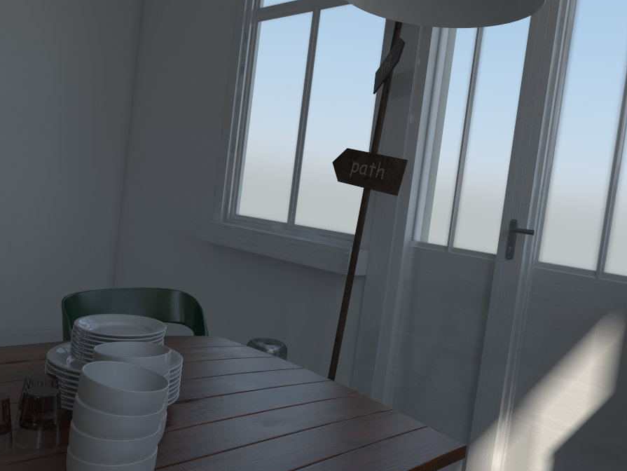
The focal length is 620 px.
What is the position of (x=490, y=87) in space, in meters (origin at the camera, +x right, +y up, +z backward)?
(0.82, 0.69, -2.88)

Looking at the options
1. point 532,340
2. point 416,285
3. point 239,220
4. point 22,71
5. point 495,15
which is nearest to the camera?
point 495,15

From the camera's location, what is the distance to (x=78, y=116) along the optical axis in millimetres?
5049

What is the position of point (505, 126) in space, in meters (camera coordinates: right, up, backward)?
(0.87, 0.49, -2.81)

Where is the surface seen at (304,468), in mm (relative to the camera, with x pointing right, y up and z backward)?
(-18, -460, -1223)

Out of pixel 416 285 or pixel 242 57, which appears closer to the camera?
pixel 416 285

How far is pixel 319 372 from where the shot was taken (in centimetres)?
351

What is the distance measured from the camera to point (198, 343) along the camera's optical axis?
6.89 feet

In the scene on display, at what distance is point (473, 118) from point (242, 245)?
1.61 metres

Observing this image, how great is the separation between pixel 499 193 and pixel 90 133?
11.8 feet

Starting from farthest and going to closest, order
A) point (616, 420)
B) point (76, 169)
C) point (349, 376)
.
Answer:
point (76, 169) > point (349, 376) > point (616, 420)

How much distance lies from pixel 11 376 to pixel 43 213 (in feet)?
12.2

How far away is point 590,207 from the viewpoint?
8.24 feet

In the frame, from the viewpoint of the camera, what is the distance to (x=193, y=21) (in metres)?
4.68

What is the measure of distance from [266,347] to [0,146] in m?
2.95

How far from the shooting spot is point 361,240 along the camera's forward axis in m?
3.31

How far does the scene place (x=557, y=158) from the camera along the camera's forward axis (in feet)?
8.60

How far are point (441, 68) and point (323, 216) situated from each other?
1.08 m

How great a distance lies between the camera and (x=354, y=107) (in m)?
3.51

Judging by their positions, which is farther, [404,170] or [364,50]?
[364,50]

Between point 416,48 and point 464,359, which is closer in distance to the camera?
point 464,359

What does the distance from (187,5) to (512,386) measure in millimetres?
3660

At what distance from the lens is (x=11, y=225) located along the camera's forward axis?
4.81 metres
